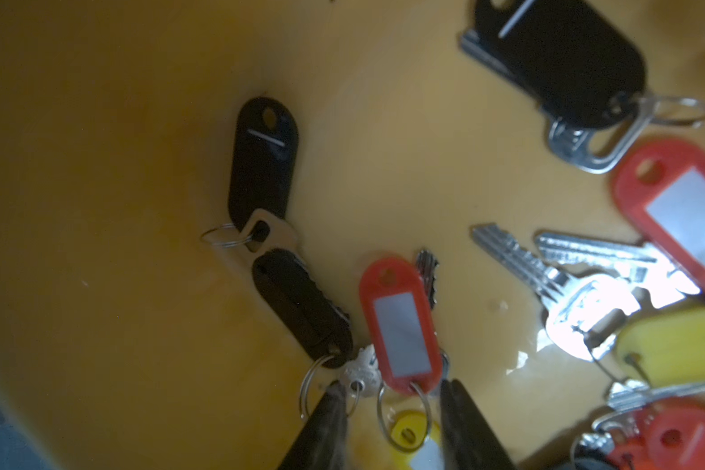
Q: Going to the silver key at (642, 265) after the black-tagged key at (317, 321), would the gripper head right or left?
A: right
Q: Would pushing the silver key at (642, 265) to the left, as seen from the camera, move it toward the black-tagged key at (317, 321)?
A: yes
